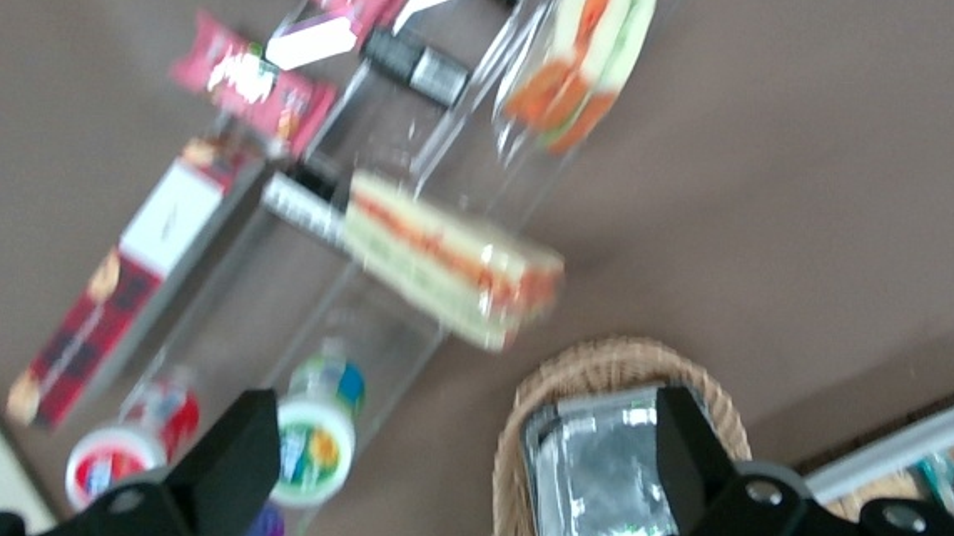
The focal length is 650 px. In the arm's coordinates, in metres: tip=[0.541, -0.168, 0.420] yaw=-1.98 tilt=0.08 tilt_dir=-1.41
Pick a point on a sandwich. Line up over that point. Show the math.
Sandwich: at (600, 30)
Going straight down, the gripper lands at: (475, 233)
Error right in the image ≈ 0.070 m
Error up in the image ≈ 0.111 m
Image right, in the arm's axes = (cos(yaw), sin(yaw)) = (cos(-1.98), sin(-1.98)) = (-0.398, -0.917)
Image up, in the arm's axes = (-sin(yaw), cos(yaw)) = (0.917, -0.398)
Move = error right × image right + error up × image up = 0.070 × (-0.398, -0.917) + 0.111 × (0.917, -0.398) = (0.074, -0.108) m
Goal = tip + move = (0.541, -0.168) + (0.074, -0.108) = (0.615, -0.276) m
Length of the move = √(0.074² + (-0.108)²) = 0.131 m
Lined up already (within 0.02 m)? 0.131 ≥ 0.02, so no
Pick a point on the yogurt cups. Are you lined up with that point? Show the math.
Yogurt cups: at (314, 429)
Going straight down, the gripper lands at: (475, 233)
Error right in the image ≈ -0.094 m
Error up in the image ≈ -0.110 m
Image right, in the arm's axes = (cos(yaw), sin(yaw)) = (cos(-1.98), sin(-1.98)) = (-0.398, -0.917)
Image up, in the arm's axes = (-sin(yaw), cos(yaw)) = (0.917, -0.398)
Move = error right × image right + error up × image up = -0.094 × (-0.398, -0.917) + (-0.110) × (0.917, -0.398) = (-0.063, 0.130) m
Goal = tip + move = (0.541, -0.168) + (-0.063, 0.130) = (0.478, -0.038) m
Length of the move = √((-0.063)² + 0.130²) = 0.144 m
Lined up (within 0.02 m)? 0.144 ≥ 0.02, so no
